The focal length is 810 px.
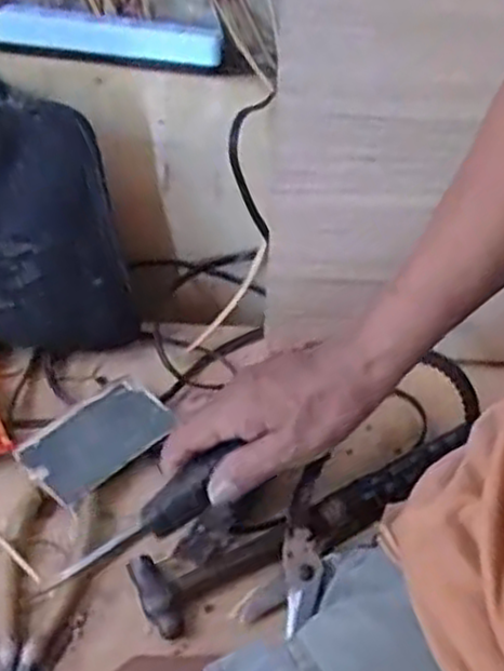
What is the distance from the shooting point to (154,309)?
64.3 centimetres

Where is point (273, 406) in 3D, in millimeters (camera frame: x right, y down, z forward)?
(12, 39, 447)

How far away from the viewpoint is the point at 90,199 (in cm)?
56.3

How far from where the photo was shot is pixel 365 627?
38.3 centimetres

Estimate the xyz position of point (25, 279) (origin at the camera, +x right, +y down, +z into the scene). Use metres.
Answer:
(-0.156, -0.039, 0.573)

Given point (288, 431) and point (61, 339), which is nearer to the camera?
point (288, 431)

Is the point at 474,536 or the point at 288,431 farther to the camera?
the point at 288,431

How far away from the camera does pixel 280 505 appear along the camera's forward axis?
54.0 centimetres

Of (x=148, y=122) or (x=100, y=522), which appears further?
(x=148, y=122)

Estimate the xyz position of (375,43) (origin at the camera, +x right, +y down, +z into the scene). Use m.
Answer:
(0.083, -0.195, 0.545)

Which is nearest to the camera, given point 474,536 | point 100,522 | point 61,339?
point 474,536

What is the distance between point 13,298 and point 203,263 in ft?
0.506

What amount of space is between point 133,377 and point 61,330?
0.065 metres

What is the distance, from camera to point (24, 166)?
555 millimetres

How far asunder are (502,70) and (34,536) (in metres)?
0.435

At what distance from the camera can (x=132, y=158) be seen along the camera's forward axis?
2.078ft

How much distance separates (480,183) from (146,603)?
1.012 feet

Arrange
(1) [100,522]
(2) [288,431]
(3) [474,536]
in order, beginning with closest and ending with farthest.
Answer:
(3) [474,536] < (2) [288,431] < (1) [100,522]

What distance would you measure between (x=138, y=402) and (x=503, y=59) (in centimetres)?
34.4

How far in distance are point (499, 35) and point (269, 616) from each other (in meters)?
0.407

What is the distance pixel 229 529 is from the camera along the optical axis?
1.729 ft

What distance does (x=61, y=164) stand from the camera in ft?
1.805

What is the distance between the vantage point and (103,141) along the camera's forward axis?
622 mm
